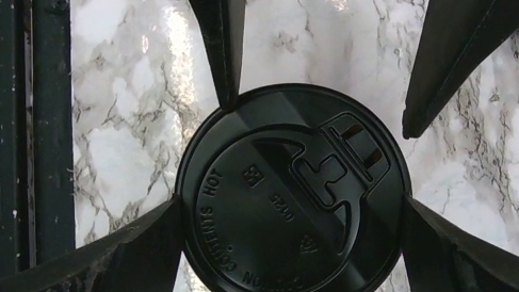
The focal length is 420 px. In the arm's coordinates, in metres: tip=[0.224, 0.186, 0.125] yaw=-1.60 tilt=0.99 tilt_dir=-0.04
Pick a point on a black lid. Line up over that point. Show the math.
Black lid: at (294, 178)
Where the gripper would land: (290, 212)
Offset right in the picture ≈ 0.002 m
Offset up in the picture ≈ 0.012 m
Picture right, in the arm's axes = (cos(yaw), sin(yaw)) = (cos(-1.60), sin(-1.60)) = (-0.029, -1.000)
Picture up, in the arm's axes = (-sin(yaw), cos(yaw)) = (1.000, -0.029)
Move = offset right × picture right + offset up × picture up = 0.002 × (-0.029, -1.000) + 0.012 × (1.000, -0.029) = (0.012, -0.002) m
Target = tip + move = (0.224, 0.186) + (0.012, -0.002) = (0.236, 0.184) m
Distance to move = √(0.012² + (-0.002)²) = 0.012 m
Lined up to begin with (within 0.02 m)? 0.012 < 0.02, so yes
